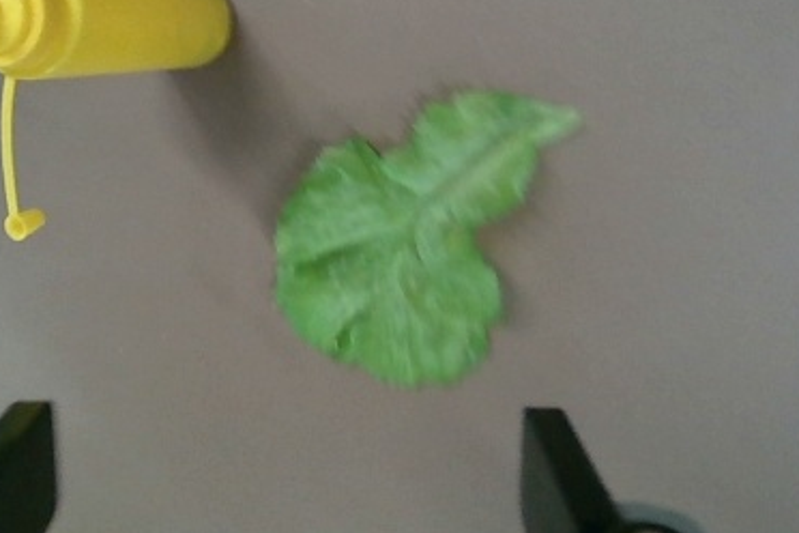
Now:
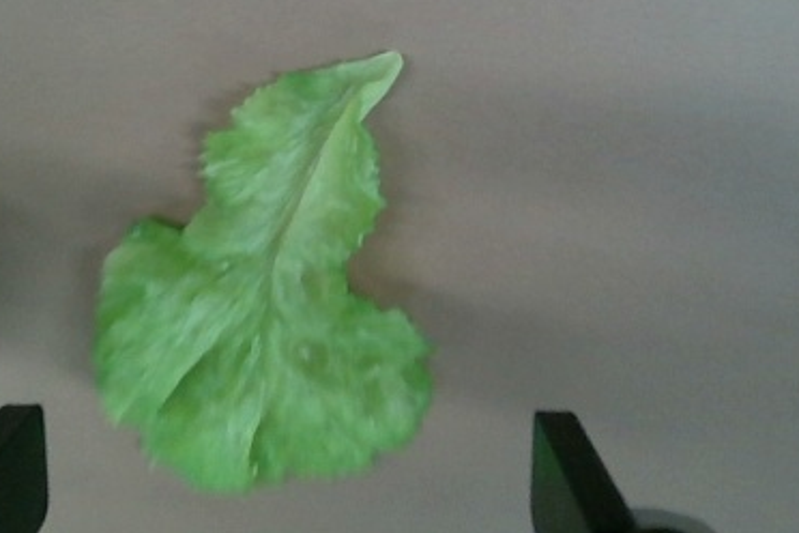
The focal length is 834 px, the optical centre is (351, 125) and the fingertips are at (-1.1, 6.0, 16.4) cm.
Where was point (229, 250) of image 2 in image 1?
[404, 183]
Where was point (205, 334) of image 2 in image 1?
[360, 228]
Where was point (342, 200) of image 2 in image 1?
[495, 186]
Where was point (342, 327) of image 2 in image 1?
[452, 265]
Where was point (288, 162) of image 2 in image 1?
[470, 147]
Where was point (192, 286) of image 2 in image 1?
[368, 193]
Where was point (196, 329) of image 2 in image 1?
[356, 222]
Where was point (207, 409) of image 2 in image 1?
[332, 281]
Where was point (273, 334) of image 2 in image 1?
[400, 255]
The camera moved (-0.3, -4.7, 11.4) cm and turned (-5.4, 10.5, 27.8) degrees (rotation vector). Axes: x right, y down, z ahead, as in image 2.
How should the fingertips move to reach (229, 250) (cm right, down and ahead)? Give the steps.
In image 1: (404, 183)
Lens distortion: small
With the camera's turn undone = (404, 183) rotated by (5.4, -10.5, -27.8) degrees = (259, 112)
Shift in y = 112 - 250 = -138 px
Pixels from centre = 112 - 125 = -13 px
Depth = (focal length * move down - pixels from centre * move ahead) / shift = (834 * (-4.7) - (-13) * 11.4) / (-138) = (-3919.8 - (-148.2)) / (-138) = -3771.6 / (-138) = 27.3 cm
Right of the camera = (x - centre x) * depth / focal length = (229 - 351) * 27.3 / 834 = -4.0 cm
Down from the camera = (y - centre y) * depth / focal length = (250 - 125) * 27.3 / 834 = 4.1 cm
Offset = (right, down, depth) - fingertips = (-4.0, 4.1, 27.3) - (-1.1, 6.0, 16.4) = (-2.9, -1.9, 10.9) cm
If I closed now, would that point be between the fingertips? no
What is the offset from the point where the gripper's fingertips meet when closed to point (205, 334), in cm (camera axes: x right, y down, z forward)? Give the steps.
In image 1: (360, 228)
Lens distortion: small
With the camera's turn undone = (360, 228) rotated by (5.4, -10.5, -27.8) degrees = (241, 173)
Shift in y = 173 - 334 = -161 px
Pixels from centre = 173 - 125 = 48 px
Depth = (focal length * move down - pixels from centre * move ahead) / shift = (834 * (-4.7) - 48 * 11.4) / (-161) = (-3919.8 - 547.2) / (-161) = -4467 / (-161) = 27.7 cm
Right of the camera = (x - centre x) * depth / focal length = (205 - 351) * 27.7 / 834 = -4.8 cm
Down from the camera = (y - centre y) * depth / focal length = (334 - 125) * 27.7 / 834 = 6.9 cm
Offset = (right, down, depth) - fingertips = (-4.8, 6.9, 27.7) - (-1.1, 6.0, 16.4) = (-3.7, 0.9, 11.3) cm
If I closed now, would that point be between the fingertips? no
